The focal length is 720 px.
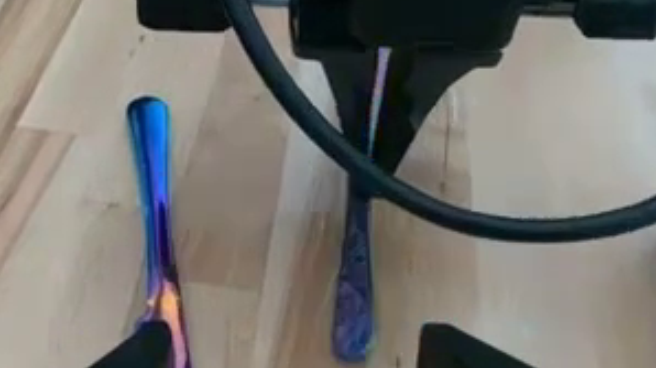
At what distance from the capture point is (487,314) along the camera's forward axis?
0.975 ft

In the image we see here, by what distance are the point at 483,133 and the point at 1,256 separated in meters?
0.237

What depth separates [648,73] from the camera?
423 millimetres

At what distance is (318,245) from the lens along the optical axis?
309mm

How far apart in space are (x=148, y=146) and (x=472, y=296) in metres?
0.159

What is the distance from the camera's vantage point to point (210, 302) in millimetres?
281

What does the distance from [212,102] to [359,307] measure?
0.453 ft

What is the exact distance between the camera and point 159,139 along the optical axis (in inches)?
13.16

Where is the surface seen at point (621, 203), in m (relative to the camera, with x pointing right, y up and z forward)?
(0.133, -0.010, 0.349)

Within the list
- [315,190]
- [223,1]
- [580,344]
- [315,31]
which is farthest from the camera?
[315,190]

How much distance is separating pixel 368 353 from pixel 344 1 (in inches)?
5.14

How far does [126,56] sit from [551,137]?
0.732 feet

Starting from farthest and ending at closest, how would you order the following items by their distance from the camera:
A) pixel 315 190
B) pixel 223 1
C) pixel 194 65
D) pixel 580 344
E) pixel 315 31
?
pixel 194 65 > pixel 315 190 > pixel 580 344 > pixel 315 31 > pixel 223 1

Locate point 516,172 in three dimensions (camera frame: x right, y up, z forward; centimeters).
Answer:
(8.7, 0.5, 35.5)

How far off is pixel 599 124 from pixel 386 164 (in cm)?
14.6

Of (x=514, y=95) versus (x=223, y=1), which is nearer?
(x=223, y=1)

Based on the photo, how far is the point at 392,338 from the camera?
0.926ft

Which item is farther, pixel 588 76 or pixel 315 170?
pixel 588 76

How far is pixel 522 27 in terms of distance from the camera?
1.444 ft

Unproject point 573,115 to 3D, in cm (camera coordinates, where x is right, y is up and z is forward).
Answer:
(12.4, 3.4, 39.0)

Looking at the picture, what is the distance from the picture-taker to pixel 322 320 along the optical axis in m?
0.283

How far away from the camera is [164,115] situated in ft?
1.137

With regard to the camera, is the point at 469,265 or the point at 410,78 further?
the point at 469,265
